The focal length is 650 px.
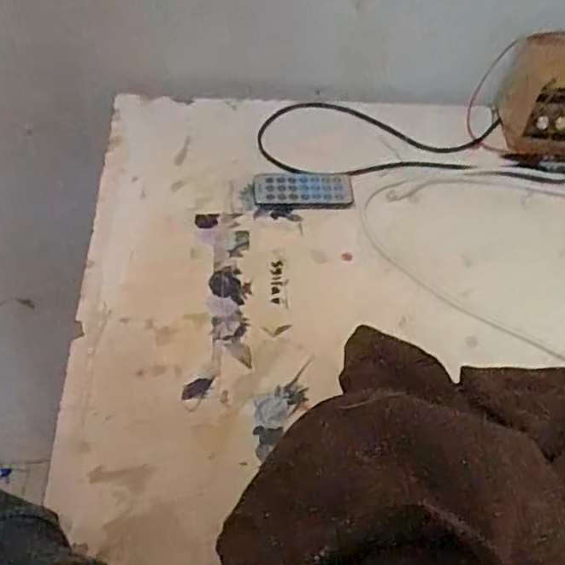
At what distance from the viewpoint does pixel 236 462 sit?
0.42m

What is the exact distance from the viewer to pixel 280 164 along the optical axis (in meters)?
0.61

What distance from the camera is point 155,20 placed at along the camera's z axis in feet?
1.76

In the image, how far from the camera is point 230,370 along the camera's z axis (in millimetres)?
463

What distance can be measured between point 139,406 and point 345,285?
7.24 inches

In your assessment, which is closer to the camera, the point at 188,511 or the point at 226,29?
the point at 188,511

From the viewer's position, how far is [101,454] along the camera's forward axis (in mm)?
418

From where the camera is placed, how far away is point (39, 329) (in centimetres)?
93.2

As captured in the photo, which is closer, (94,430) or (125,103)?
(94,430)

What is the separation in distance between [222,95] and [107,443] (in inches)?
14.51

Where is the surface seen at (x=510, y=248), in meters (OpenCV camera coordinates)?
(0.192, -0.027, 0.547)

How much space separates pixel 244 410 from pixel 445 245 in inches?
8.86

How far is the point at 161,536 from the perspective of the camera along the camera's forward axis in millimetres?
381

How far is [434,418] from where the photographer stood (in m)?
0.35

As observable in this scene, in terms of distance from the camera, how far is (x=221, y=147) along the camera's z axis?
615mm

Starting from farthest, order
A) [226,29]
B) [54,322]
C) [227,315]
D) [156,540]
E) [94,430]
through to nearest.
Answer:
[54,322]
[226,29]
[227,315]
[94,430]
[156,540]

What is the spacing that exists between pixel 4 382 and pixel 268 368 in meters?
0.65

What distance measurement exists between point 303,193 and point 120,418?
255 mm

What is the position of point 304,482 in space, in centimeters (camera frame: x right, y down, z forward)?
(1.2, 10.9, 34.5)

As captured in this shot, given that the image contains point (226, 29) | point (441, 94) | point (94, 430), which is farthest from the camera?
point (441, 94)

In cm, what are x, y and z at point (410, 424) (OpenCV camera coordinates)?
(7.0, 7.8, 34.7)

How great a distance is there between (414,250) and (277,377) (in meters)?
0.17

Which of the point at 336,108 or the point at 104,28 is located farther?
the point at 336,108
